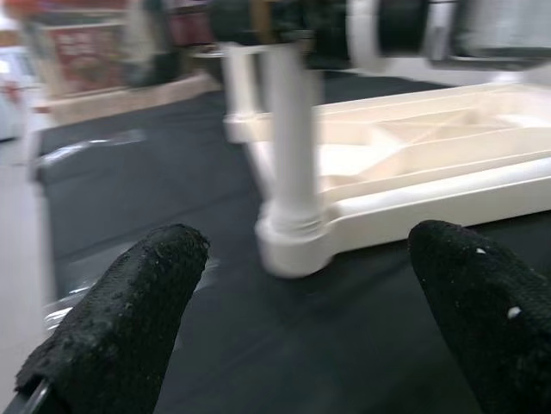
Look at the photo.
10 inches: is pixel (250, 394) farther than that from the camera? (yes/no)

No.

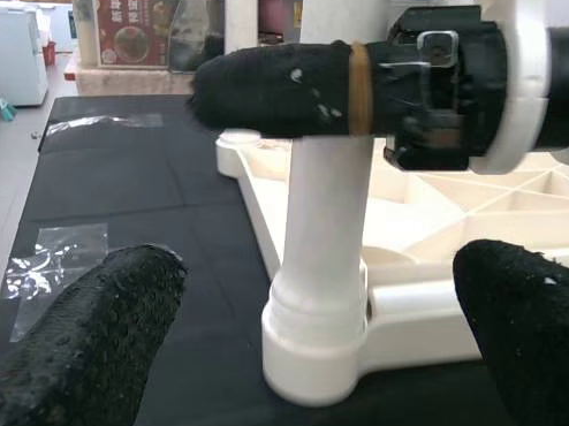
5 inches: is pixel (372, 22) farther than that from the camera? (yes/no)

Yes.

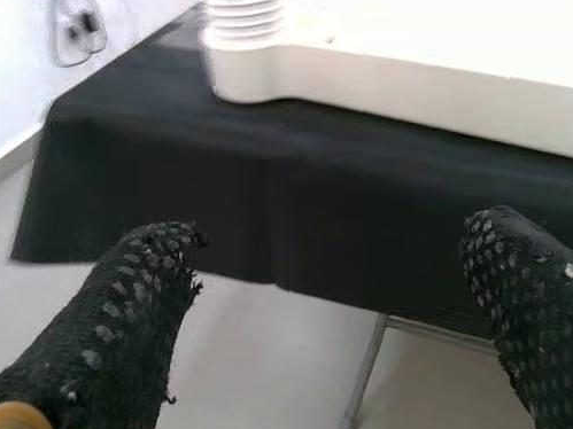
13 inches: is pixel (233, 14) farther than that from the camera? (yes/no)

No.

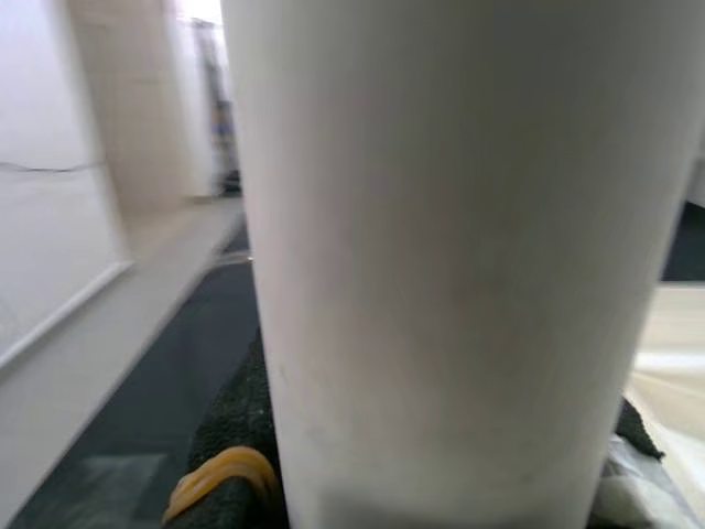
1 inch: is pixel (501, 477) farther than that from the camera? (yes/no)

Yes.

